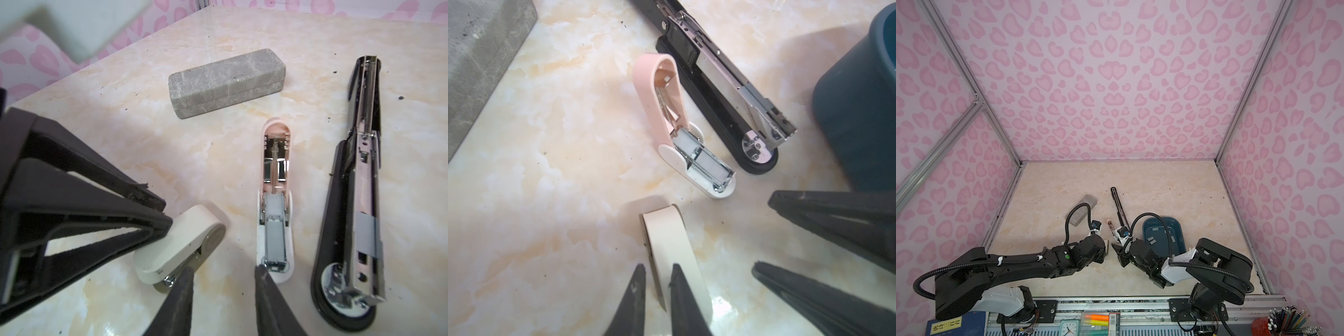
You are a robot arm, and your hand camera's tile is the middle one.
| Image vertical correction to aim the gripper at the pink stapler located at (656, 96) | up |
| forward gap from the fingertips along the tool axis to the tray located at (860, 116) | 80 millimetres |
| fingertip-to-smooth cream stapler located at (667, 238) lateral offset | right 8 millimetres |
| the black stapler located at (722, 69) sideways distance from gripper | right 56 millimetres |
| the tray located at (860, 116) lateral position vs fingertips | right 157 millimetres |
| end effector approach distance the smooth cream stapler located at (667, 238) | 20 millimetres |
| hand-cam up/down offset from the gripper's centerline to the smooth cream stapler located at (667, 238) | up 4 millimetres |
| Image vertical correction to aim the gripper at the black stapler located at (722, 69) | up |
